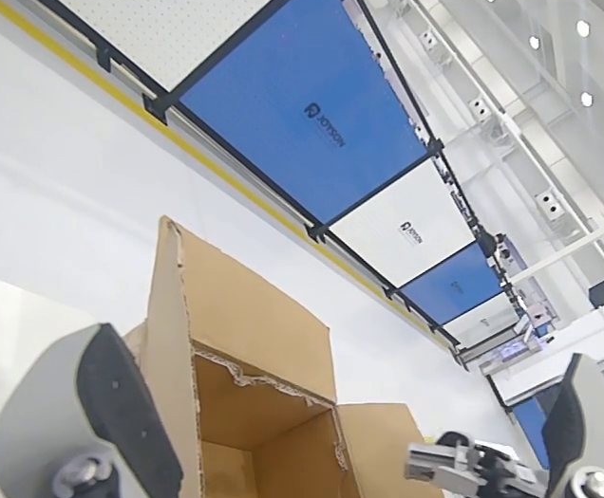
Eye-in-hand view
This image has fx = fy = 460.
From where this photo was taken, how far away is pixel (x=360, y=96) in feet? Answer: 8.9 feet from the camera.
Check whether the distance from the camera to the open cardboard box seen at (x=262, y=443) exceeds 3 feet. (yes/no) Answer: No
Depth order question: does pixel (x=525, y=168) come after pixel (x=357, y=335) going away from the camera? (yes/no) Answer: Yes
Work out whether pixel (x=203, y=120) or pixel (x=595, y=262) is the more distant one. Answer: Farther: pixel (x=595, y=262)
